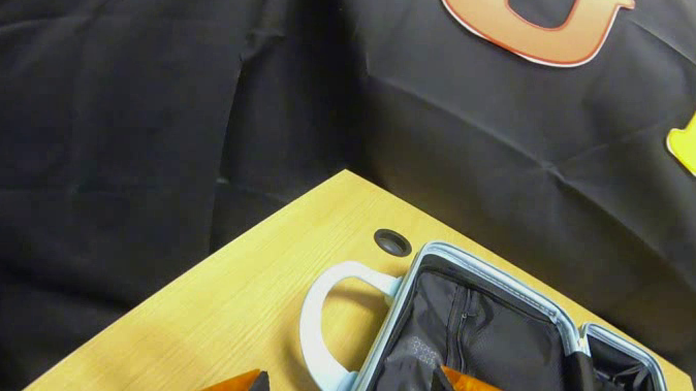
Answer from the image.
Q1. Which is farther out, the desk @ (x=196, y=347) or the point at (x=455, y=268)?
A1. The point at (x=455, y=268) is further.

